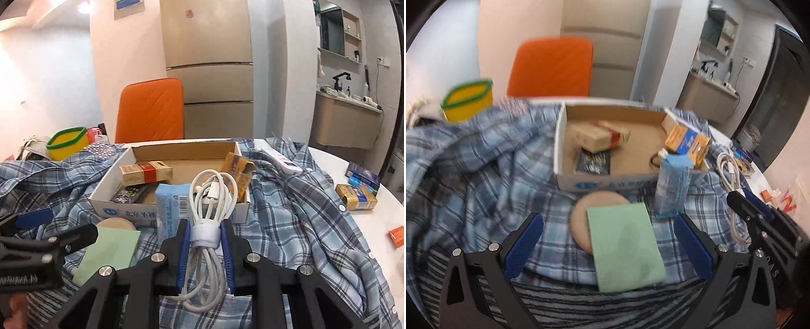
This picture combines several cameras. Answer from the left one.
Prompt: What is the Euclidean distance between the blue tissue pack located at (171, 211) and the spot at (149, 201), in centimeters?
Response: 10.6 centimeters

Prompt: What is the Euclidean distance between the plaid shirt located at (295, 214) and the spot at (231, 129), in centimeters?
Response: 93.9 centimeters

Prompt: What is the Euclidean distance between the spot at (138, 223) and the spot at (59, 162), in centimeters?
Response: 29.5 centimeters

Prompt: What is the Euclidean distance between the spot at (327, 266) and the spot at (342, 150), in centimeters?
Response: 208.8 centimeters

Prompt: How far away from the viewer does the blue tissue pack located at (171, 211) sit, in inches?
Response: 7.2 inches

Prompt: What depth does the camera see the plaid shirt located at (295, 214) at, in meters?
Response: 0.223 meters

